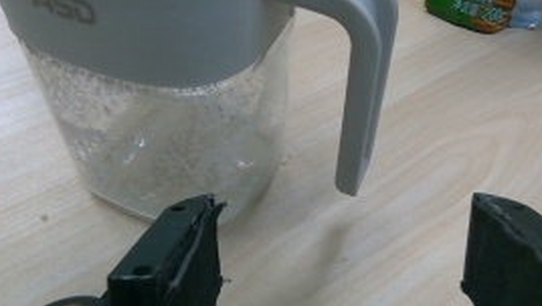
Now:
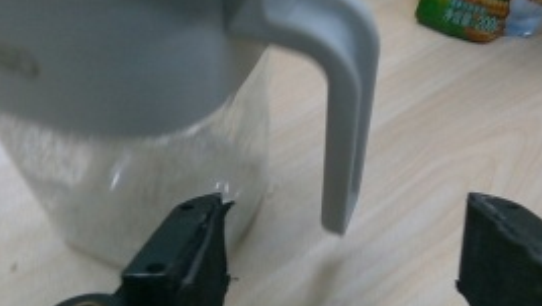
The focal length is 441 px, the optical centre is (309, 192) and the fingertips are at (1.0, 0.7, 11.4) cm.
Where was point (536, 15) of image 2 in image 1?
[541, 8]
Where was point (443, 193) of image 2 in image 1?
[448, 168]
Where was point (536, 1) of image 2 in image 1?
out of view
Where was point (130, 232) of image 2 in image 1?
[158, 183]
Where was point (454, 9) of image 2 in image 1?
out of view
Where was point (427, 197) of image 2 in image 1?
[433, 171]
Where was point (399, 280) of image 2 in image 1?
[405, 244]
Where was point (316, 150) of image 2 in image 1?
[329, 123]
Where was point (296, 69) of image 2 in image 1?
[313, 48]
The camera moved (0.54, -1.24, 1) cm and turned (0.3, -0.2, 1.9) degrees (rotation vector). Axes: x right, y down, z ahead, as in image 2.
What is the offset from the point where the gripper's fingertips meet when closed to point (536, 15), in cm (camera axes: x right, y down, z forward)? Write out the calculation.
In image 1: (541, 8)
Lens distortion: small, but the shift is too small to rely on once the turn is undone
Estimated depth: about 27.1 cm
Right of the camera: about 14.1 cm
Down from the camera: about -11.0 cm
Offset = (right, down, depth) - fingertips = (14.1, -11.0, 27.1) - (1.0, 0.7, 11.4) = (13.1, -11.7, 15.7) cm
If I closed now, would that point be between the fingertips? no
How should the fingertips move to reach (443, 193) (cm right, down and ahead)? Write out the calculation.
In image 1: (448, 168)
Lens distortion: small
Corrected for the turn = (448, 168) rotated by (-0.3, 0.2, -1.9) degrees = (449, 166)
Disparity in y = 166 - 193 = -27 px
Pixels from centre = 166 - 192 = -26 px
Depth = (focal length * move down - pixels from centre * move ahead) / disparity = (441 * (-1.24) - (-26) * 1) / (-27) = (-546.84 - (-26)) / (-27) = -520.84 / (-27) = 19.3 cm
Right of the camera = (x - centre x) * depth / focal length = (443 - 309) * 19.3 / 441 = 5.9 cm
Down from the camera = (y - centre y) * depth / focal length = (193 - 192) * 19.3 / 441 = 0.0 cm
Offset = (right, down, depth) - fingertips = (5.9, 0.0, 19.3) - (1.0, 0.7, 11.4) = (4.9, -0.7, 7.9) cm
If I closed now, would that point be between the fingertips? no
